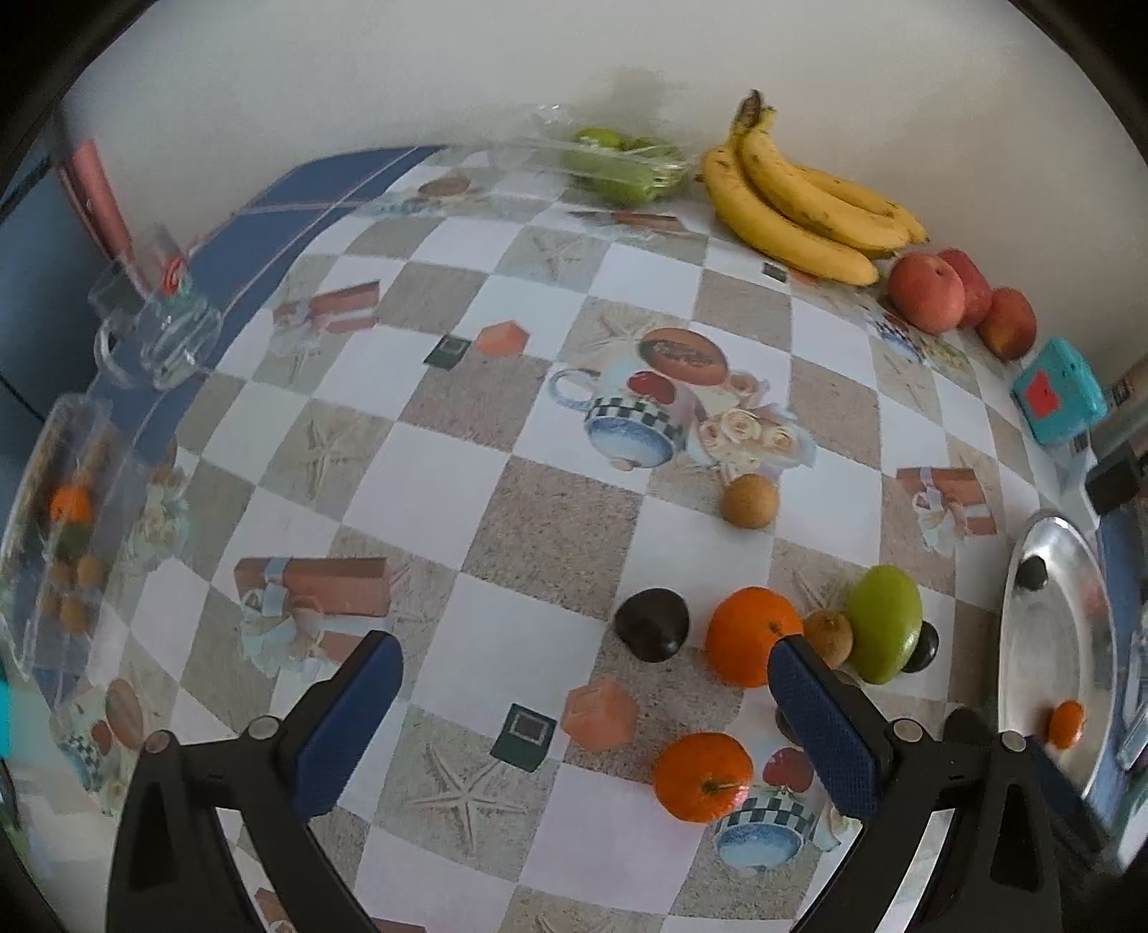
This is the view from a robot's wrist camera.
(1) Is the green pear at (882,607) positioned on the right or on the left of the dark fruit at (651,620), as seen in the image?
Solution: Right
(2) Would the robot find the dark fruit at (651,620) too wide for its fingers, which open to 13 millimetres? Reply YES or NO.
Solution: YES
